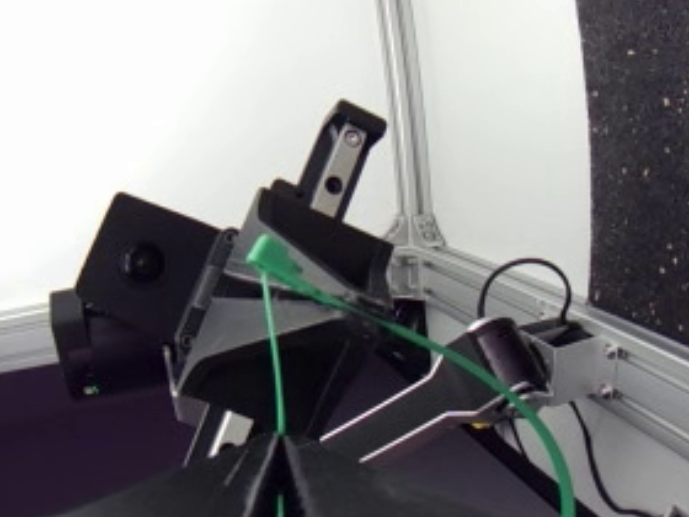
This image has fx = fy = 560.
The surface at [222, 168] and the surface at [210, 368]: which is further from the camera?
the surface at [222, 168]
How far is the surface at [505, 80] from me, looking through this camera?
59.5 cm
I'm wondering how far the surface at [569, 57] is from the surface at [87, 104].
58.6 cm
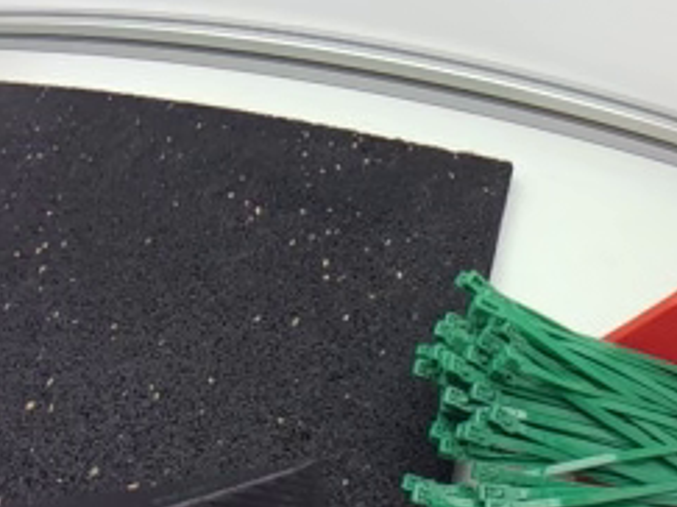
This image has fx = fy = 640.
The surface at [121, 263] and the surface at [257, 132]: which is further from the camera?
the surface at [257, 132]
How far is the surface at [188, 29] from me, looking through this camera?
61.4 cm
I'm wondering how far the surface at [257, 132] is from the surface at [243, 54].
13.6 cm
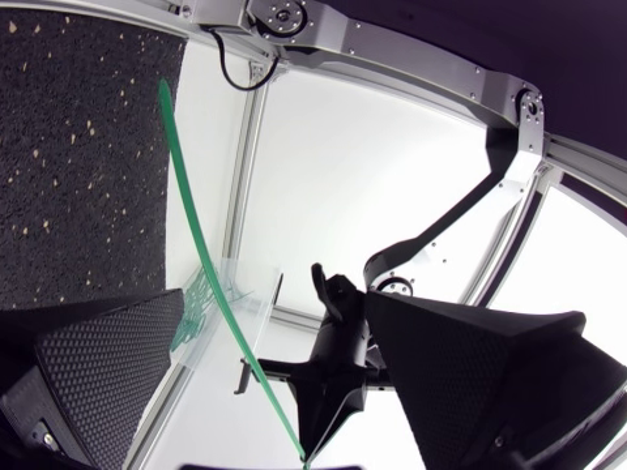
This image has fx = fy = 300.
The surface at [268, 268] and the surface at [203, 69]: which is further from the camera?
the surface at [268, 268]
How far is the surface at [301, 109] from me, looking through this camera?
65.8 cm
I'm wondering how far the surface at [243, 137] is from the surface at [349, 219].
34.0 cm
